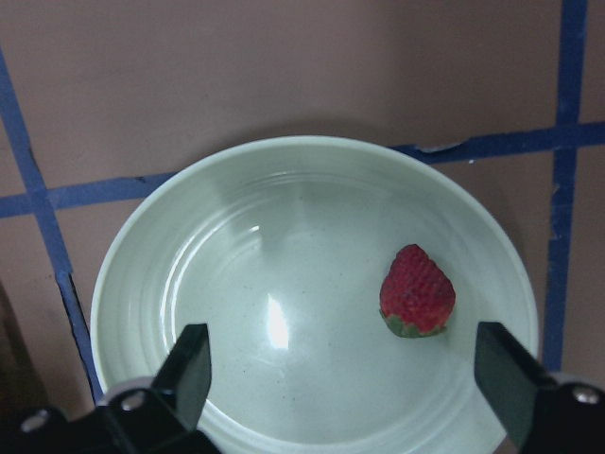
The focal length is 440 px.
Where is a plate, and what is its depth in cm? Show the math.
Pixel: (269, 241)
Edge pixels: (94, 295), (532, 295)
Span in pixels = 532 - 94 = 438 px
Actual span ≈ 18.3 cm
Distance from the camera = focal length · actual span / span in pixels = 440 · 18.3 / 438 = 18.4 cm
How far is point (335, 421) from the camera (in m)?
0.229
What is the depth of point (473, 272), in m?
0.193
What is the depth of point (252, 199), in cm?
19.1
